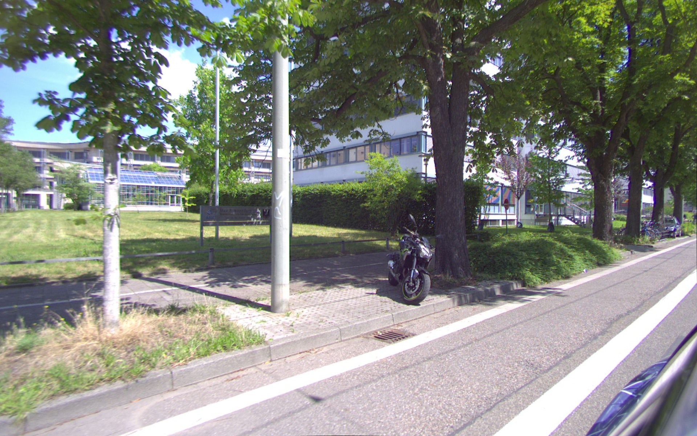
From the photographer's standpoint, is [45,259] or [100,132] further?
[45,259]

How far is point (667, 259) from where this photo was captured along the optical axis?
12.2 m

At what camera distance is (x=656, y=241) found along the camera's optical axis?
18.7 meters

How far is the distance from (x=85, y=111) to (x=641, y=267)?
13543 millimetres

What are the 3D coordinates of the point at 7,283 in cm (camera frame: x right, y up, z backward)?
(-607, -121, -650)

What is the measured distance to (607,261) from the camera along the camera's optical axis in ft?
38.7

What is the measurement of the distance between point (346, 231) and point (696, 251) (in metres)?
15.7

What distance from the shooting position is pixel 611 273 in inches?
381

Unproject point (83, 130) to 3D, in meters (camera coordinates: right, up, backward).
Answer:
(-2.84, 0.87, -3.93)

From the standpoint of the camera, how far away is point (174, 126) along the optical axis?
491 cm

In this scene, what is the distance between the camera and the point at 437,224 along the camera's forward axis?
26.4ft

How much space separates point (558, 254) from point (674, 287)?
2587 mm

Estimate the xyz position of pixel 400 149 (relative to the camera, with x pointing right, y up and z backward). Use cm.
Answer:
(444, 492, -2843)

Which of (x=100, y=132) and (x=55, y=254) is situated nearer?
(x=100, y=132)

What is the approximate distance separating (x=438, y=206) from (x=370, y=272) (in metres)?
2.25

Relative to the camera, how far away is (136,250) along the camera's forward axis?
11205mm

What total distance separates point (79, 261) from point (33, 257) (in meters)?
1.83

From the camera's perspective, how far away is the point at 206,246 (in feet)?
42.0

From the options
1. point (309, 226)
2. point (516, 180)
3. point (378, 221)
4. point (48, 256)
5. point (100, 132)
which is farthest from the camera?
point (516, 180)

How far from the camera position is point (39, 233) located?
57.6ft

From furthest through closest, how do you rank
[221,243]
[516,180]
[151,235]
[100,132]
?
[516,180] → [151,235] → [221,243] → [100,132]

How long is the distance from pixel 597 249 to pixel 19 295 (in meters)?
15.3

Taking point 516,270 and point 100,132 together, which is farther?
point 516,270
